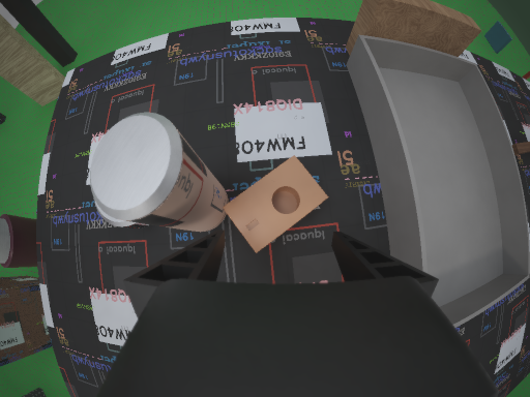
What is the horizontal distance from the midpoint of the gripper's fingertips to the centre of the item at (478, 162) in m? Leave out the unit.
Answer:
0.23
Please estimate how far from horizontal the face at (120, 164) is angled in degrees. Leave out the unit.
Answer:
0
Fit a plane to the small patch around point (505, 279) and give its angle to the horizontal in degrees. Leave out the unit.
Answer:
89
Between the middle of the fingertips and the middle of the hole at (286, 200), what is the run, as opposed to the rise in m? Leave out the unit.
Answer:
0.03
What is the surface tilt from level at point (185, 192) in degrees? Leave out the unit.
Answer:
90
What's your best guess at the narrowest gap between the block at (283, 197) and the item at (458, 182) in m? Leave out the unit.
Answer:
0.07
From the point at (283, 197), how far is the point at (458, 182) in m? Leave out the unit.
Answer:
0.23
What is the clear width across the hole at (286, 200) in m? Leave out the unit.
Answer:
0.02
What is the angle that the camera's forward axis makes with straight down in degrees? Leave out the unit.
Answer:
10
